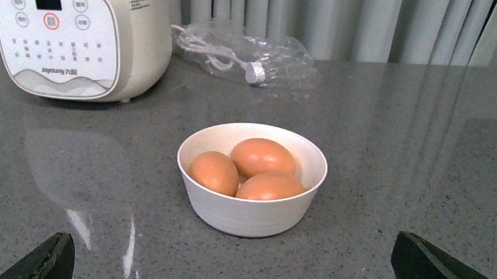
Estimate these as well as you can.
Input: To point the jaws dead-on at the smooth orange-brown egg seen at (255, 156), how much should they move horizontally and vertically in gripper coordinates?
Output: 4.3 cm to the right / 9.8 cm down
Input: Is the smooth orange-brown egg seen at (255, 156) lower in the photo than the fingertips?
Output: no
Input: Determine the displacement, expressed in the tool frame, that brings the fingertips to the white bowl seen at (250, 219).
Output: 3.2 cm to the right / 10.9 cm down / 14.3 cm forward
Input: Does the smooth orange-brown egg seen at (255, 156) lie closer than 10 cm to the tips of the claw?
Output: no
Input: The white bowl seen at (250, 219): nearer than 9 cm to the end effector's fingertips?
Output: no
